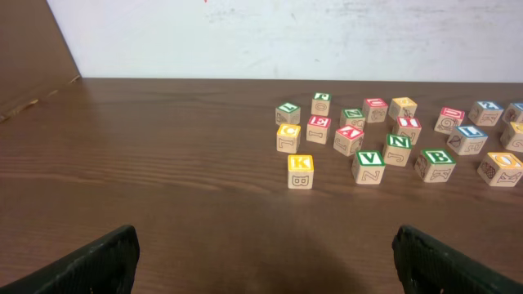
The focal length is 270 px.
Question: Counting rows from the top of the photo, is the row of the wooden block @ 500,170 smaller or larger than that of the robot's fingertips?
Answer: The row number is smaller for the wooden block @ 500,170.

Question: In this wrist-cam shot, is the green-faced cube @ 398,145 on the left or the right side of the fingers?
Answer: Going by the photo, right.

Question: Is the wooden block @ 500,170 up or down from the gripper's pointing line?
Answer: In the end effector's frame, the vertical direction toward the wooden block @ 500,170 is down.

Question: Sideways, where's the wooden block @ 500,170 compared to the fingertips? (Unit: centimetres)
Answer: 27.7 cm right to line up with the wooden block @ 500,170.

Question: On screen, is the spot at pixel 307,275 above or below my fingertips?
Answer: In the photo, the spot at pixel 307,275 is below the fingertips.

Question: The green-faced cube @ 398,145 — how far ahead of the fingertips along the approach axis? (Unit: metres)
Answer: 0.239 m more.

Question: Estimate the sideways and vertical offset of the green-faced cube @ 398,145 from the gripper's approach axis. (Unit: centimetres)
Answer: To line the gripper up with the green-faced cube @ 398,145 in its own frame, it should move 17.6 cm right and 7.7 cm down.

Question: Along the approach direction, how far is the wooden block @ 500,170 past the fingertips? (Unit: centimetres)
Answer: Something like 19.3 cm.

